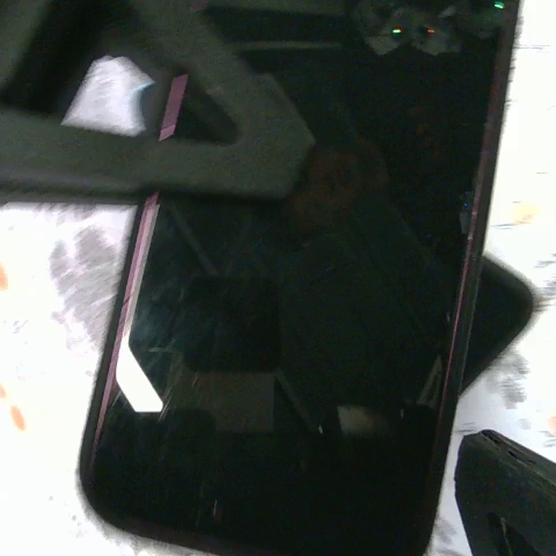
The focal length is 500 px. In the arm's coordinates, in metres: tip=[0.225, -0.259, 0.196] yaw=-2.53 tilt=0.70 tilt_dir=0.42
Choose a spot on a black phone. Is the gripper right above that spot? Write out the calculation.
Black phone: pixel (289, 359)
Spot straight below the gripper: (261, 427)
Offset right in the image ~ 0.000 m
Offset up in the image ~ 0.012 m
Image right, in the arm's axes = (cos(yaw), sin(yaw)) = (cos(-2.53), sin(-2.53)) = (-0.819, -0.574)
Image up, in the arm's axes = (-sin(yaw), cos(yaw)) = (0.574, -0.819)
Move = offset right * image right + offset up * image up = 0.000 * (-0.819, -0.574) + 0.012 * (0.574, -0.819) = (0.007, -0.010) m
Goal = tip + move = (0.225, -0.259) + (0.007, -0.010) = (0.232, -0.269) m
Distance to move = sqrt(0.007**2 + (-0.010)**2) = 0.012 m
Lined up (within 0.02 m)? 0.012 < 0.02, so yes
